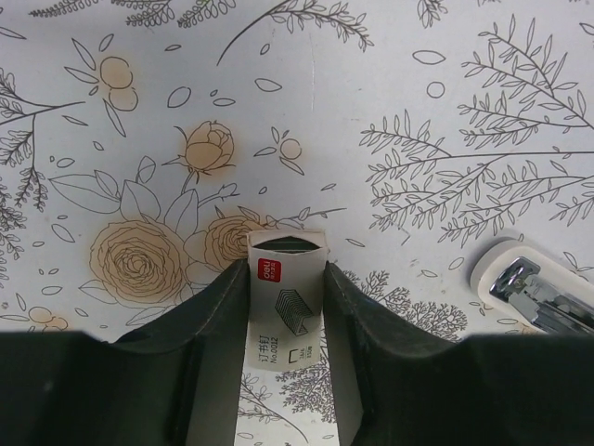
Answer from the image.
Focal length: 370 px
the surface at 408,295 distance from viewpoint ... 16 centimetres.
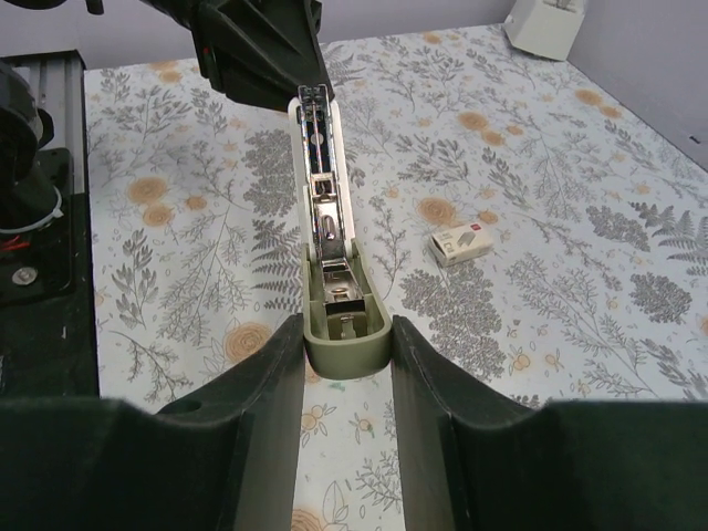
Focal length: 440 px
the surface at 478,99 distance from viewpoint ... 60 centimetres.
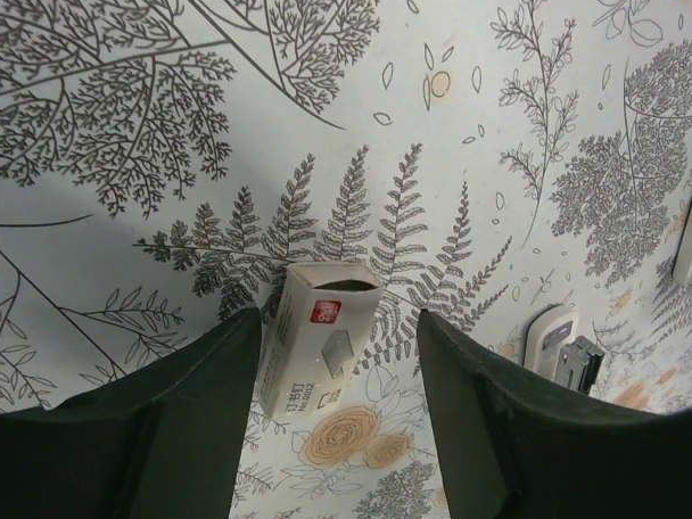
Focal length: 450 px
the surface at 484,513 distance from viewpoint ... 8 centimetres.
